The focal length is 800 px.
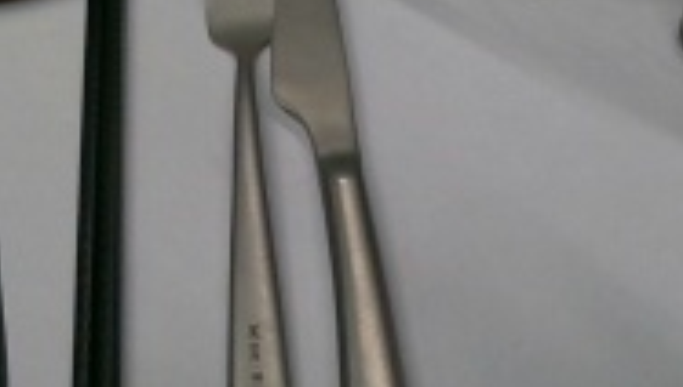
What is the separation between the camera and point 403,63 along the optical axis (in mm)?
220

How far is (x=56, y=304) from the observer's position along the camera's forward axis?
176 mm

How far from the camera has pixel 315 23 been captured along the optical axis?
22.7 centimetres

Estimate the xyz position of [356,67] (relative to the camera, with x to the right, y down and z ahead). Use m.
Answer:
(0.004, -0.035, 0.220)

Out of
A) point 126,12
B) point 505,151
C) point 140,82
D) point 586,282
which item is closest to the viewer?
point 586,282

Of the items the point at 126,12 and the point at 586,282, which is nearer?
the point at 586,282

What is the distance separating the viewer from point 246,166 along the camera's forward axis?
0.642ft

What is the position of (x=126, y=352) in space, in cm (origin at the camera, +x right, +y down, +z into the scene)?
(-4.6, 3.4, 16.7)

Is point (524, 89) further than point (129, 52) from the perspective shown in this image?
No

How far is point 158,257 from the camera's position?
7.19 inches

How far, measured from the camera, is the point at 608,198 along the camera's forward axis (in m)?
0.185

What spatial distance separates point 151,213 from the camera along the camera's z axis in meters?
0.191

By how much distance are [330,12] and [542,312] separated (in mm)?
109

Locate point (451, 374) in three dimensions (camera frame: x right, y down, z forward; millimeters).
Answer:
(22, 36, 160)

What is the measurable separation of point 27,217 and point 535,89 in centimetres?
13.3

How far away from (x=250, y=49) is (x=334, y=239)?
0.238 ft

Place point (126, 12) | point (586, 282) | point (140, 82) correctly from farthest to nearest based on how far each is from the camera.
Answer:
point (126, 12)
point (140, 82)
point (586, 282)

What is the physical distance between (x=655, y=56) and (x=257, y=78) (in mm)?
107

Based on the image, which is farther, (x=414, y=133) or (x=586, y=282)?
(x=414, y=133)

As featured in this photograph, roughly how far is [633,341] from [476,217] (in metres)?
0.043

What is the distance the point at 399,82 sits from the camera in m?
0.215

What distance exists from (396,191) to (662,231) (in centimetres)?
6.0

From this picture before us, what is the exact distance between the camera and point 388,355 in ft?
0.528
